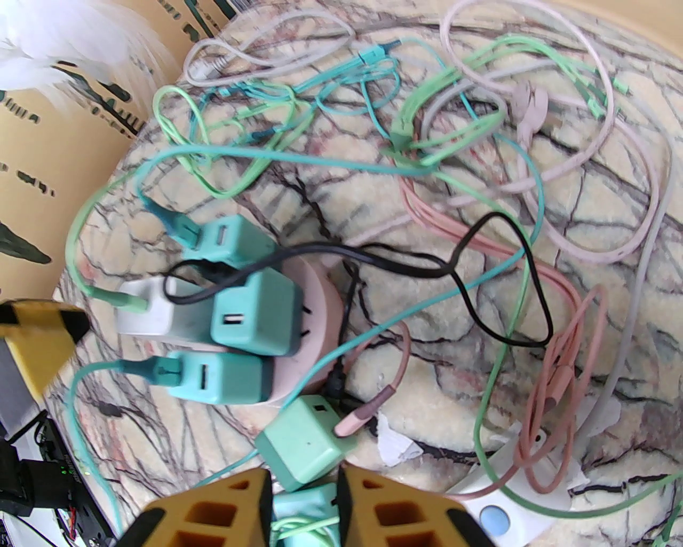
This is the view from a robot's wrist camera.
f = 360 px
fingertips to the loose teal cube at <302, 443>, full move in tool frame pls left by 0.5 centimeters, down by 6.9 centimeters, forward by 5.5 centimeters
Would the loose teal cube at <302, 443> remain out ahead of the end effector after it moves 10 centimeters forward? no
